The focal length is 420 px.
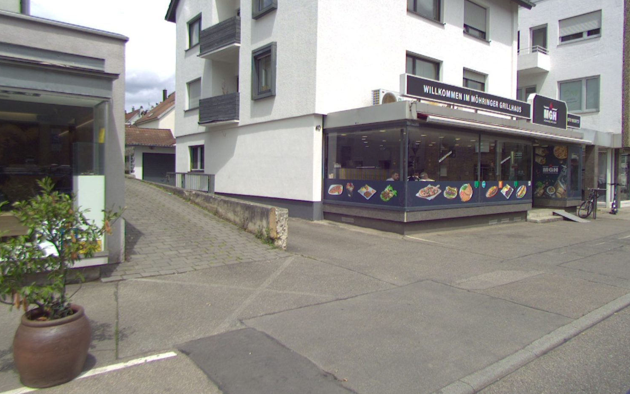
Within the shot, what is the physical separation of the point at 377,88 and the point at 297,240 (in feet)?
18.8

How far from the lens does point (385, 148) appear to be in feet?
70.6

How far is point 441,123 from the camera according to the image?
1068cm

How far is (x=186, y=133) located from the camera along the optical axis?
19.0 m

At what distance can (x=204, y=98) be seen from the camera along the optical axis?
16344 millimetres

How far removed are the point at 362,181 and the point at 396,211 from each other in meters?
1.39

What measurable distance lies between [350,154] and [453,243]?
9.65m

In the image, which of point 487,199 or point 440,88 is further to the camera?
point 487,199

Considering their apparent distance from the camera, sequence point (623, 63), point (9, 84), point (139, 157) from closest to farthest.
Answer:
1. point (9, 84)
2. point (623, 63)
3. point (139, 157)

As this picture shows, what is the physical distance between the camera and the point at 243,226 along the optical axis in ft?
27.2

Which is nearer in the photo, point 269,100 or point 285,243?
point 285,243

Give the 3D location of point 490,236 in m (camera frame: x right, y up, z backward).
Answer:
(4.26, -0.91, -10.32)

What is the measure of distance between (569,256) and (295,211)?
7218mm

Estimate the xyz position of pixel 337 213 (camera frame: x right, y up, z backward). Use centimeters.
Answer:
(63, -45, -1197)

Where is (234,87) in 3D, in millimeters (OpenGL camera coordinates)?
(-3407, 4488, -17603)

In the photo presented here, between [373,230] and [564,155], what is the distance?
9.80 metres

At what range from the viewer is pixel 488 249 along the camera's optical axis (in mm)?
8408

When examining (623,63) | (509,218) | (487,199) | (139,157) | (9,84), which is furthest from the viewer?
(139,157)

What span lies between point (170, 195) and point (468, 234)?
766 centimetres

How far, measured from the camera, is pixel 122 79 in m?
5.82

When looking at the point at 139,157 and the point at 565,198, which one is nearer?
the point at 565,198

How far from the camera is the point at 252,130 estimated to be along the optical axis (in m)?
14.6

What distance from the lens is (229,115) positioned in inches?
688
